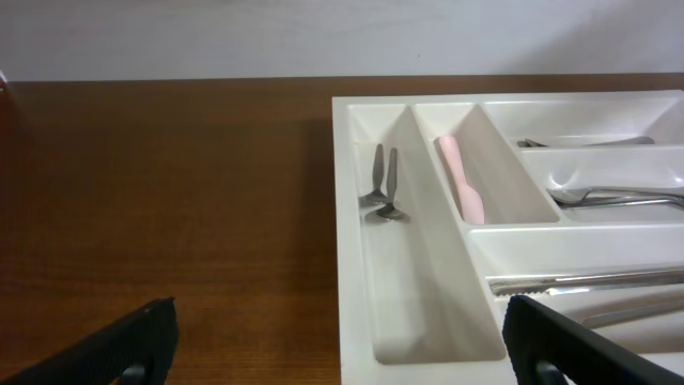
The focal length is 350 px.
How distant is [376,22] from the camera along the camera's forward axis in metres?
0.535

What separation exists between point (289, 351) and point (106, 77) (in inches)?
22.98

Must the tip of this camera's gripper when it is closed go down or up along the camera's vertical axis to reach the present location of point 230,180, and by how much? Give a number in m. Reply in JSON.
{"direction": "up", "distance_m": 0.048}

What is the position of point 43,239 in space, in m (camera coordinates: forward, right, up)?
(0.315, -0.275, -0.042)

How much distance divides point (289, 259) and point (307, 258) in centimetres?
1.5

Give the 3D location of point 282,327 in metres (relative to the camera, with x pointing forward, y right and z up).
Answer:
(0.250, -0.044, -0.097)

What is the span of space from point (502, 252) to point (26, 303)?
0.369 m

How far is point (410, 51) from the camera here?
56.3 centimetres

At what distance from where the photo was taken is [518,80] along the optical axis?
22.51 inches

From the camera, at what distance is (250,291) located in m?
0.272

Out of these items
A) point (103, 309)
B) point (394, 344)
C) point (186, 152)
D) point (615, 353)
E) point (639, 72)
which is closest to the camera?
point (615, 353)

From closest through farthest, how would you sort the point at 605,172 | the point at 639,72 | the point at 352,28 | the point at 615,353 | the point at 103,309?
the point at 615,353
the point at 103,309
the point at 605,172
the point at 352,28
the point at 639,72

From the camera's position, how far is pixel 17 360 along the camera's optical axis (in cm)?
23.2

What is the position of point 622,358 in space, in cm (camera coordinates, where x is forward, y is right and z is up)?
(6.0, 4.9, -2.9)

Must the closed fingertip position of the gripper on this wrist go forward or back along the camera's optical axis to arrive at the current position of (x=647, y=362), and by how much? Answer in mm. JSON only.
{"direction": "back", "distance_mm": 35}

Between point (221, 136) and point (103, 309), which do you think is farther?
point (221, 136)

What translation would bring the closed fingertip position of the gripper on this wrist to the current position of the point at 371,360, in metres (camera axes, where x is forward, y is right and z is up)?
(0.084, 0.015, -0.053)

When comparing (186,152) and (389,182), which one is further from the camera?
(186,152)

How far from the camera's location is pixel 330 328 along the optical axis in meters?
0.249

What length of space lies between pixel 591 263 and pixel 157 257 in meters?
0.359

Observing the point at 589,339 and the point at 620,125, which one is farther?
the point at 620,125

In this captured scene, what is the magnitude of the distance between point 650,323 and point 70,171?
56.4 centimetres

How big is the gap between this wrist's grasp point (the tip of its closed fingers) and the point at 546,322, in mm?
50

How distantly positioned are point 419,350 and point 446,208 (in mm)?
110

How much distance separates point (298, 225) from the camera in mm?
327

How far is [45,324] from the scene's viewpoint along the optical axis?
9.91 inches

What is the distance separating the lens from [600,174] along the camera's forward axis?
1.158 feet
